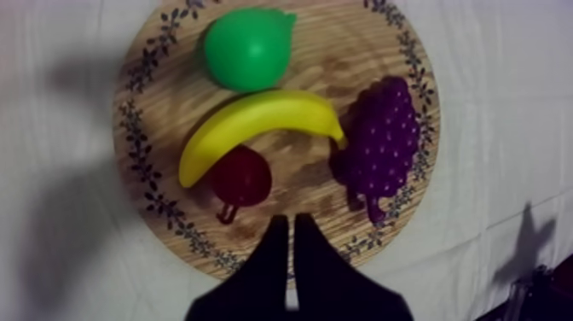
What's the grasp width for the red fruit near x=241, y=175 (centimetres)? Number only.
5.0
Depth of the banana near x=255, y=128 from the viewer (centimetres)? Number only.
26.3
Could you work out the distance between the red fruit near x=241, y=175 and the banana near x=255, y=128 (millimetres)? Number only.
39
